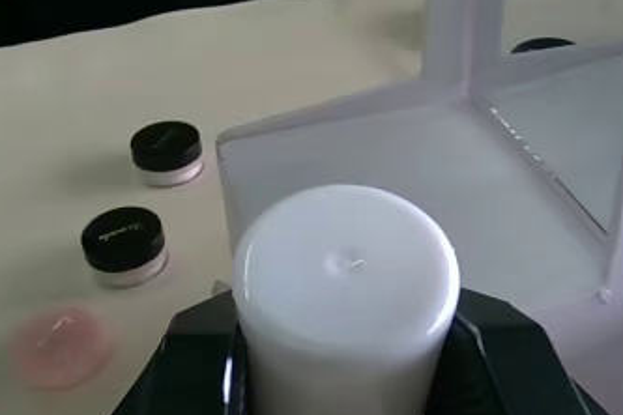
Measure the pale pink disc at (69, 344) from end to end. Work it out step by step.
True size ≈ 5.2 cm
Edges: (20, 369), (103, 328)
Size in pixels = √((103 − 20)² + (369 − 328)²) = 93 px
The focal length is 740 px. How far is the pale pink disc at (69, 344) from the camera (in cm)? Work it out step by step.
Distance from the camera = focal length × true size ÷ size in pixels = 740 × 5.2 ÷ 93 = 41.4 cm
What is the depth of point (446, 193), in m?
0.311
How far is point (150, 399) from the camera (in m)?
0.071
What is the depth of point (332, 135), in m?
0.356
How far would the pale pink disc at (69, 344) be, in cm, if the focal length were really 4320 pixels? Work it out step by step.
Distance from the camera = focal length × true size ÷ size in pixels = 4320 × 5.2 ÷ 93 = 241.5 cm
